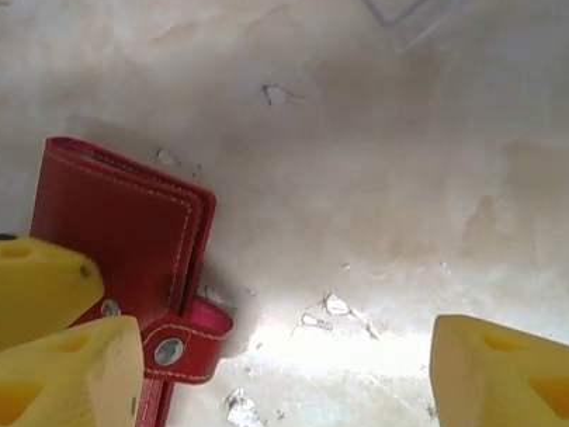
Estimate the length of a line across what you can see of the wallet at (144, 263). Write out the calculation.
Real size ≈ 10.0 cm
Endpoints: (87, 142), (200, 382)
Apparent size = √((200 - 87)² + (382 - 142)²) = 265 px
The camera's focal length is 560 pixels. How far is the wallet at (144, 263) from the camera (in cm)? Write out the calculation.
Distance = focal length · real size / apparent size = 560 · 10.0 / 265 = 21.1 cm
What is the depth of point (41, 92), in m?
0.235
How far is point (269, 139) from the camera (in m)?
0.191
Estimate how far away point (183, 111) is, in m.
0.205
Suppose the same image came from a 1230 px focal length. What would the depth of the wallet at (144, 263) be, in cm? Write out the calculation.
Distance = focal length · real size / apparent size = 1230 · 10.0 / 265 = 46.4 cm
